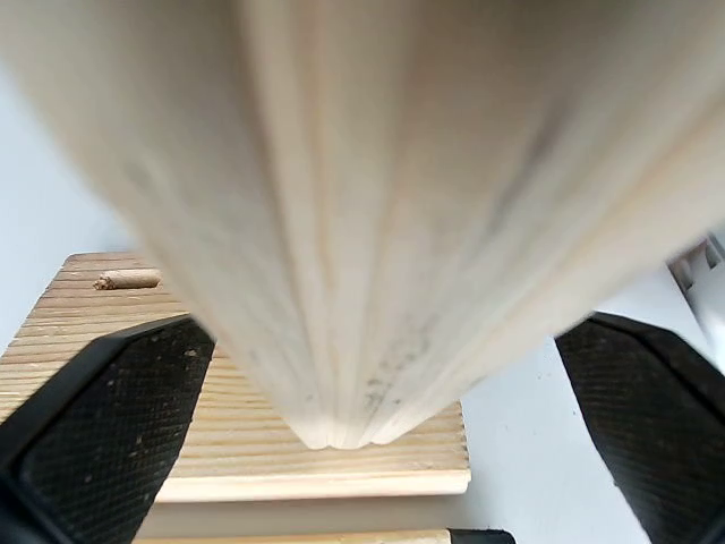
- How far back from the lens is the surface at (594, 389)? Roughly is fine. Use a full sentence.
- From where the picture was taken, the surface at (594, 389) is about 3 in away.
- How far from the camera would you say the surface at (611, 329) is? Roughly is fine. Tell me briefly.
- The depth of the surface at (611, 329) is 3 in.
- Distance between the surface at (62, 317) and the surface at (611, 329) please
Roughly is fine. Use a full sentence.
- The segment joining the surface at (62, 317) and the surface at (611, 329) has a length of 8 in.
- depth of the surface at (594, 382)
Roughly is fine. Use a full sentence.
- Measured from the camera, the surface at (594, 382) is 3 in away.
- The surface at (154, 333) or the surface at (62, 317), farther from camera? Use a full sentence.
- Between the surface at (62, 317) and the surface at (154, 333), the one that lies farther from the camera is the surface at (62, 317).
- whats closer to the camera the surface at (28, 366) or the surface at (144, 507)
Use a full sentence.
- Comparing the surface at (28, 366) with the surface at (144, 507), the nearer to the camera is the surface at (144, 507).
